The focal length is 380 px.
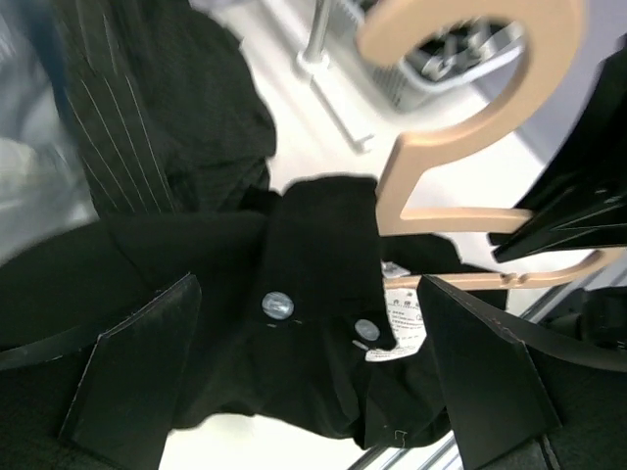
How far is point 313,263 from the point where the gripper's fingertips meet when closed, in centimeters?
1.6

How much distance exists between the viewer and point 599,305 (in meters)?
0.449

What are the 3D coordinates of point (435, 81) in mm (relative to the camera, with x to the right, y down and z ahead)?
(175, -228, 552)

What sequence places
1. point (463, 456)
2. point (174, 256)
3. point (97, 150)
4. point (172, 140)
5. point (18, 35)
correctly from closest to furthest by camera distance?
point (463, 456) < point (174, 256) < point (97, 150) < point (18, 35) < point (172, 140)

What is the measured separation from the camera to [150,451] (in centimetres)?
10.5

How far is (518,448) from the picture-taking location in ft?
0.266

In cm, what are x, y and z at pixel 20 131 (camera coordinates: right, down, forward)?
(-22.5, -8.2, 28.8)

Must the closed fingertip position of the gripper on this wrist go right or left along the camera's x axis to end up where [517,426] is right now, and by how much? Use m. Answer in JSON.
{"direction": "right", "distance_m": 0.045}

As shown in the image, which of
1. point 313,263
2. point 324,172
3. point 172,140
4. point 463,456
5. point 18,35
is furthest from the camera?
point 324,172

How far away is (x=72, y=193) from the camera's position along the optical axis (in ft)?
1.027

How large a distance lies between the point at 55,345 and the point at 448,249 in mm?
529

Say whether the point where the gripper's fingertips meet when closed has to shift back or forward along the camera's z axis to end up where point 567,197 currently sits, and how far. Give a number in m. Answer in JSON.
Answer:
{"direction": "forward", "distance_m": 0.048}

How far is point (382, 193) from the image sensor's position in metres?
0.170

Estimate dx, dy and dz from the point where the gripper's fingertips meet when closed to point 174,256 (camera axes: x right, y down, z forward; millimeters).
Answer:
(-68, -11, 41)

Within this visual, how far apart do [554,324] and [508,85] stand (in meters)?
0.508

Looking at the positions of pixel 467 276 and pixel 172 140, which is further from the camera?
pixel 172 140

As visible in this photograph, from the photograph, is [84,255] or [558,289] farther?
[558,289]

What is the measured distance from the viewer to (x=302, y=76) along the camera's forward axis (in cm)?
64.4

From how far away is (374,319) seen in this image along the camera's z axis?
179 mm

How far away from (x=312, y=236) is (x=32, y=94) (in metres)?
0.284

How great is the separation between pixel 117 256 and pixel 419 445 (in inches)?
16.39

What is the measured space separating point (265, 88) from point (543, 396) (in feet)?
2.068

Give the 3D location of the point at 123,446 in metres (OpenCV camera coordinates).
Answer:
(-0.046, 0.050, 0.090)

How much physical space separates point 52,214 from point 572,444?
0.348 m

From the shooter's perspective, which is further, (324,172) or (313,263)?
(324,172)

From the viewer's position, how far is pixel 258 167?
54.5 centimetres

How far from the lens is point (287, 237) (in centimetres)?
16.3
